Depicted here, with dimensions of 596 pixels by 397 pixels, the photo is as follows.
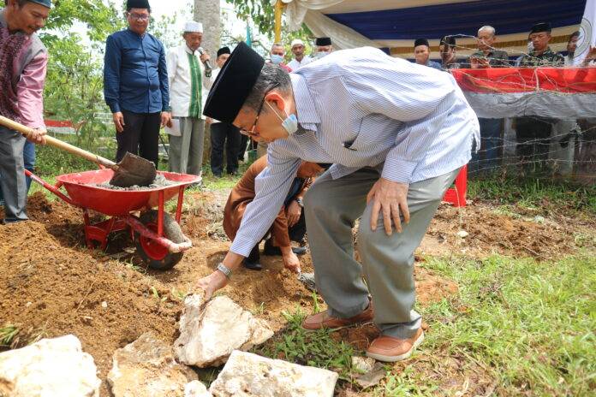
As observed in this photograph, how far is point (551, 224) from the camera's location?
4.61 meters

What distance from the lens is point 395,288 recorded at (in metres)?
2.06

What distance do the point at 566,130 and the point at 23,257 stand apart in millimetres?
5702

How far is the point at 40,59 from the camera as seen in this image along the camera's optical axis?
3729 millimetres

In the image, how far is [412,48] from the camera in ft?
33.9

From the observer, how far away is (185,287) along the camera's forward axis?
10.8 feet

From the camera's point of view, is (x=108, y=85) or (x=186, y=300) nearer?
(x=186, y=300)

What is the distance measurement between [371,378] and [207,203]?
10.5 ft

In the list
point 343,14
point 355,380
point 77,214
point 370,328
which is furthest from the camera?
point 343,14

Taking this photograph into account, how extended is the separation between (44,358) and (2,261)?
1363 mm

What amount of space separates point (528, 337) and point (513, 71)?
415 cm

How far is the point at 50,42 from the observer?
955cm

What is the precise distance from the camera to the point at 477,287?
2.94 metres

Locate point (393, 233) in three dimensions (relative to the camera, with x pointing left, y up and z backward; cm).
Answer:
(-41, -15, -201)

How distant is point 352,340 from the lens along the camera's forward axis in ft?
7.91

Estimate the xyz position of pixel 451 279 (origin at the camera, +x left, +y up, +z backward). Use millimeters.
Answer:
(-1049, -552, -3184)

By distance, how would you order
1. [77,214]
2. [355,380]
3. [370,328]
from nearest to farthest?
[355,380]
[370,328]
[77,214]

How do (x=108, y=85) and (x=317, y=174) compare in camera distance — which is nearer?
(x=317, y=174)

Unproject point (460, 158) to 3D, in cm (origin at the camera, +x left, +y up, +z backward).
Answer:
(-76, 19, -217)

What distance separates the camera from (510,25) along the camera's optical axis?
885 cm

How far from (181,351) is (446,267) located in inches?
80.5

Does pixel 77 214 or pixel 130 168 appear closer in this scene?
pixel 130 168

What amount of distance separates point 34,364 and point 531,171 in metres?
5.69
